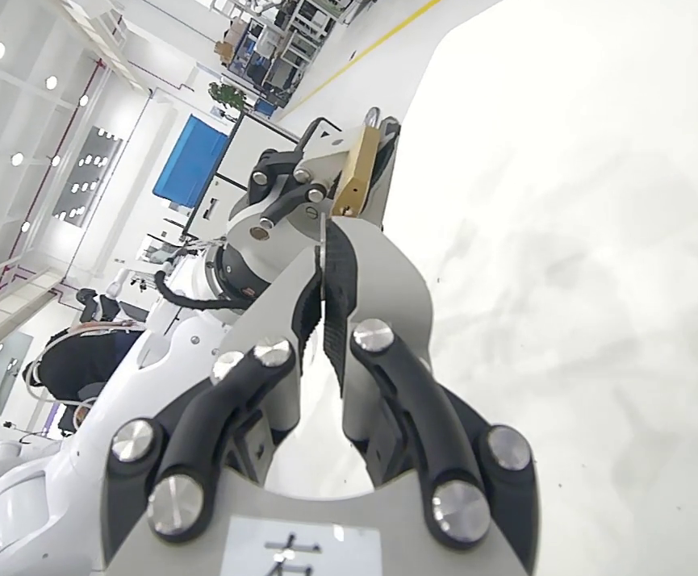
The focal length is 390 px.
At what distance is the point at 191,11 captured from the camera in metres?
4.126

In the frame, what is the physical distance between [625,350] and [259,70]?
222.19 inches

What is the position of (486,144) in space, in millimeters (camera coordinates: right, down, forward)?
(133, -136, 368)

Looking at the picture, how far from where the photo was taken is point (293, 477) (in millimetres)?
492

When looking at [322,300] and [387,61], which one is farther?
[387,61]

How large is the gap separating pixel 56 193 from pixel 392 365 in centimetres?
688.1

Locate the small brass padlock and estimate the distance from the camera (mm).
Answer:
(360, 176), 158 mm

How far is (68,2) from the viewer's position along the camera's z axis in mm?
3378

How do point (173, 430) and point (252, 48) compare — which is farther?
point (252, 48)

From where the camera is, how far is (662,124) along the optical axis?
23.1 cm

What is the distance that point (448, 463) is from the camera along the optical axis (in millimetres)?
70

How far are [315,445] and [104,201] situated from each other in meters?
6.309

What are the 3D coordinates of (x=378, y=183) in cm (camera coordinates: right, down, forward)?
(1.6, -4.8, 17.7)

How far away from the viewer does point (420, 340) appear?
9.6cm

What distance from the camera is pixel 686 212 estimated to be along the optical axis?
0.209 m

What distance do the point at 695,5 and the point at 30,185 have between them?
689.4cm

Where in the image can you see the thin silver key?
(322, 244)

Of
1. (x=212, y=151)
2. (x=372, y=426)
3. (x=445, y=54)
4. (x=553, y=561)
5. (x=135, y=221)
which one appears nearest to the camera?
(x=372, y=426)

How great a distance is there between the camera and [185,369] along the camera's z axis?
0.305m
